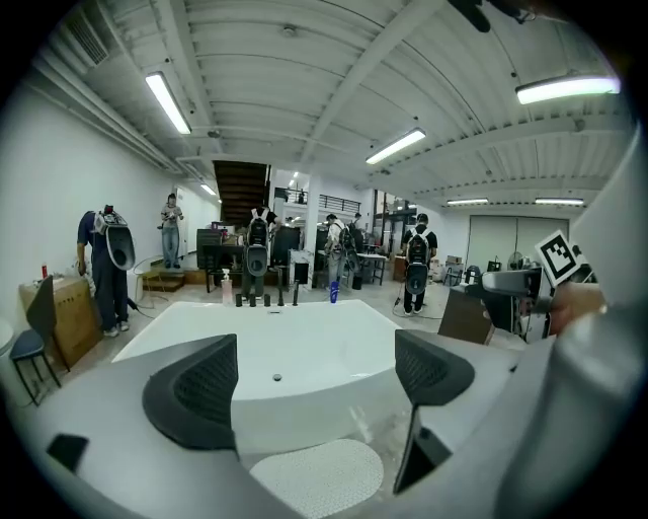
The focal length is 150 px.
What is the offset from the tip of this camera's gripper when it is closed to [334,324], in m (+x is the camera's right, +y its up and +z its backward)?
(0.076, -0.348, -0.784)

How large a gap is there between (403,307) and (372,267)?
1.873m

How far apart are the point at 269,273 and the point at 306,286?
2.755ft

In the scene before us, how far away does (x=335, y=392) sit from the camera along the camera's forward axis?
0.449 meters

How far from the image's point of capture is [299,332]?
78.8 centimetres

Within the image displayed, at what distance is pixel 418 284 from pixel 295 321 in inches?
83.68

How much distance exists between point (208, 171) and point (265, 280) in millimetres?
3326

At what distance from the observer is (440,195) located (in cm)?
353.5

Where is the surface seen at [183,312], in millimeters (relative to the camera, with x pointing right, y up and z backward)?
(-874, -337, -749)

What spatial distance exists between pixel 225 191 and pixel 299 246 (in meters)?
2.492

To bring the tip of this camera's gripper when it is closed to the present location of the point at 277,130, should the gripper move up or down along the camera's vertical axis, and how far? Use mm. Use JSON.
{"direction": "up", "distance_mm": 2262}

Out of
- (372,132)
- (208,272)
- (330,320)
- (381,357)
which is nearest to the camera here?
(381,357)

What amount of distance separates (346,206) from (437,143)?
3.424 meters

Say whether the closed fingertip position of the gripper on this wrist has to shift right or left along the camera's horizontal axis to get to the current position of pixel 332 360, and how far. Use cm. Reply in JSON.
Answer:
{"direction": "right", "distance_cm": 4.8}

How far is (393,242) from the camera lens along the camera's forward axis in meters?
4.794

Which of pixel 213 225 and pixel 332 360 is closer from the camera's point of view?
pixel 332 360

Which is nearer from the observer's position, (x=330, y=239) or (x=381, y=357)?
(x=381, y=357)

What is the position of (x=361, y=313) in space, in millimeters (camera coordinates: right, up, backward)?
(298, -391, -1051)

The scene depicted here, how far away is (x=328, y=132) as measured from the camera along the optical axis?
2.138 meters

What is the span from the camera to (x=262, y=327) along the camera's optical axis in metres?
0.787

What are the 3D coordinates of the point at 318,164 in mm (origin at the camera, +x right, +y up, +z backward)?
(-55, 2138, -3095)

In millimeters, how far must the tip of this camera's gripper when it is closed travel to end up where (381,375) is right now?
634

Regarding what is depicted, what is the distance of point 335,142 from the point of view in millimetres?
2420

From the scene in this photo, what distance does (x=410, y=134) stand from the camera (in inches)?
58.15

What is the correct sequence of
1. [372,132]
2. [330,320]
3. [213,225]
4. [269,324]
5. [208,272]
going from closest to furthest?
[269,324]
[330,320]
[372,132]
[208,272]
[213,225]

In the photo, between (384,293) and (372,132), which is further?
(384,293)

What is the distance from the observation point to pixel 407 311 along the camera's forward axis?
2.331m
